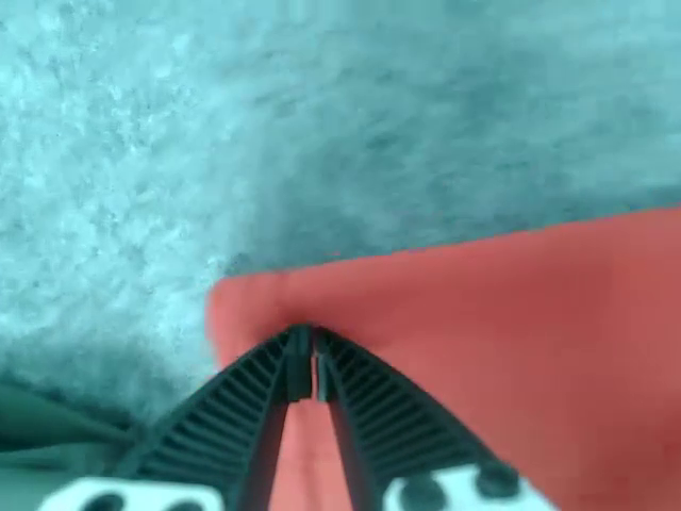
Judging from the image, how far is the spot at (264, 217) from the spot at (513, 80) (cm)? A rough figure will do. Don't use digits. Seven centimetres
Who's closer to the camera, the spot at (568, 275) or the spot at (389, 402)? The spot at (389, 402)
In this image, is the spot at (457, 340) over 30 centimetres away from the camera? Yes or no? No
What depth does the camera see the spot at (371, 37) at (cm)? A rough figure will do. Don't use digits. Twelve centimetres
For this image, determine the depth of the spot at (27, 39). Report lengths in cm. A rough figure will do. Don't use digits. Thirteen centimetres
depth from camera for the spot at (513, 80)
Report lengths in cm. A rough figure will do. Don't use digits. Twelve centimetres
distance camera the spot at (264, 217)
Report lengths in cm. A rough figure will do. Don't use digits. Thirteen centimetres
